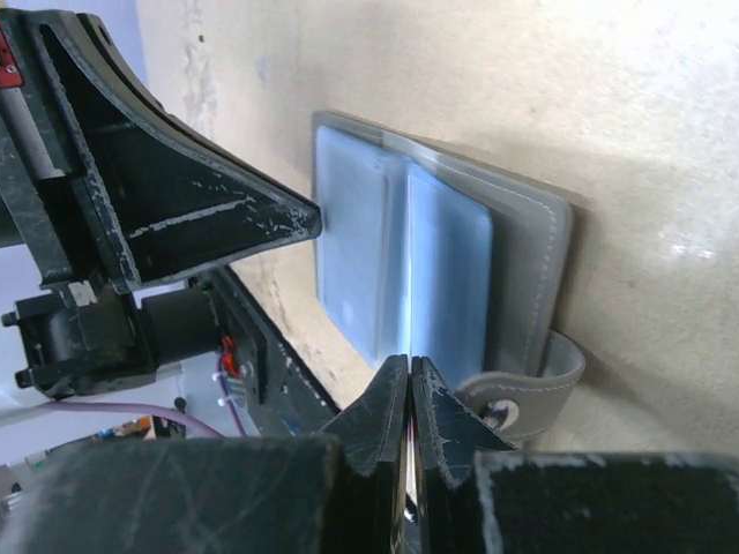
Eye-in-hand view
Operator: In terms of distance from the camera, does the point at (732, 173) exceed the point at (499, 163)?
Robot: No.
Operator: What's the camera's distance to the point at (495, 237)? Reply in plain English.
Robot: The scene depth at the point at (495, 237) is 6.0 inches.
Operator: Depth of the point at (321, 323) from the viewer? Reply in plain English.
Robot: The point at (321, 323) lies at roughly 12.2 inches from the camera.
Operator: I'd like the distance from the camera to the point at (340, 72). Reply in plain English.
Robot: The estimated depth of the point at (340, 72) from the camera is 8.9 inches.
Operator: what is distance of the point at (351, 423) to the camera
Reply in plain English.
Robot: From the lens, the point at (351, 423) is about 3.5 inches away.
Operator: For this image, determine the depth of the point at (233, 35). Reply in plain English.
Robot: The camera is separated from the point at (233, 35) by 12.9 inches.
